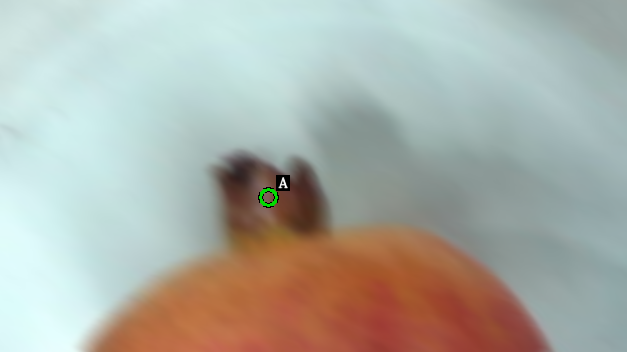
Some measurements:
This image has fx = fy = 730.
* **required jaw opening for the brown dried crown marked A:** 0.015m
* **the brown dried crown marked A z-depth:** 0.104m
